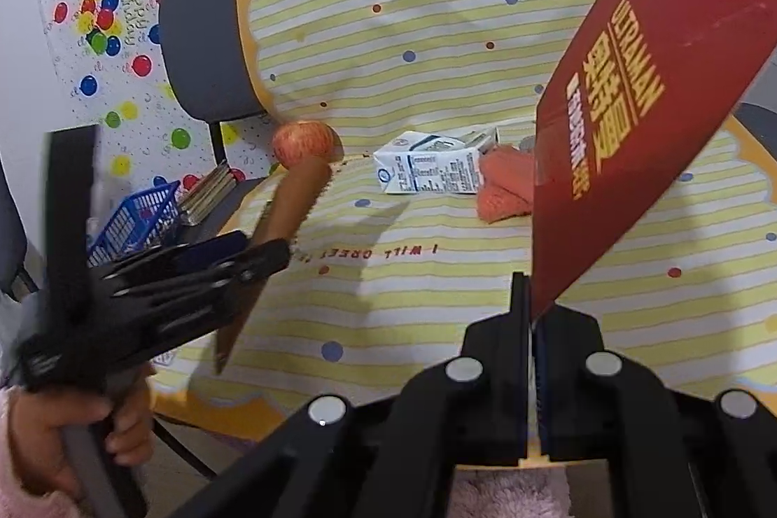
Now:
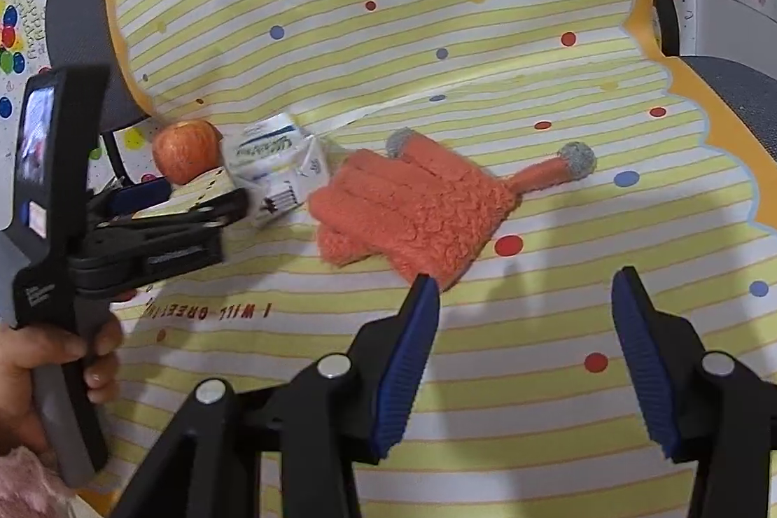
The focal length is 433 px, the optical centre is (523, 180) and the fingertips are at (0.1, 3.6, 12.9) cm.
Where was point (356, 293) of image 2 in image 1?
[508, 238]
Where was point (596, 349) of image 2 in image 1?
[675, 265]
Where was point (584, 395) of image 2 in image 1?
[670, 288]
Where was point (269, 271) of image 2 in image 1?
[430, 225]
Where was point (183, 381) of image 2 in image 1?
[348, 302]
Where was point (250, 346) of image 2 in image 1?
[419, 271]
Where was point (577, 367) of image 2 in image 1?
[662, 275]
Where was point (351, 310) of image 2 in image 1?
[504, 248]
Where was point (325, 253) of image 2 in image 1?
[482, 211]
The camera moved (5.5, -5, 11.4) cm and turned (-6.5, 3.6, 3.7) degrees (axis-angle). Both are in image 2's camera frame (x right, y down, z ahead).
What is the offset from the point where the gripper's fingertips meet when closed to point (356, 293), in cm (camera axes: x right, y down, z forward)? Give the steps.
In image 1: (508, 238)
Lens distortion: too large to triangulate
Depth by eye ≈ 20.6 cm
Right of the camera ≈ -8.6 cm
Down from the camera ≈ 5.9 cm
From the fingertips = (right, down, depth) − fingertips = (-8.6, 5.9, 20.6) − (0.1, 3.6, 12.9) = (-8.7, 2.3, 7.7) cm
Between the fingers? no
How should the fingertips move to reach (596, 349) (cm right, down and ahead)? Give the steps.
In image 1: (675, 265)
Lens distortion: small
With the camera's turn undone = (675, 265) rotated by (6.5, -3.6, -3.7) degrees = (647, 205)
Disparity in y = 205 − 349 = -144 px
Pixels from centre = 205 − 180 = 25 px
Depth = (focal length × move down − pixels from centre × move ahead) ÷ disparity = (433 × (-5) − 25 × 11.4) ÷ (-144) = (-2165 − 285) ÷ (-144) = -2450 ÷ (-144) = 17.0 cm
Right of the camera ≈ 3.0 cm
Down from the camera ≈ 7.1 cm
From the fingertips = (right, down, depth) − fingertips = (3.0, 7.1, 17.0) − (0.1, 3.6, 12.9) = (2.9, 3.5, 4.1) cm
Between the fingers? no
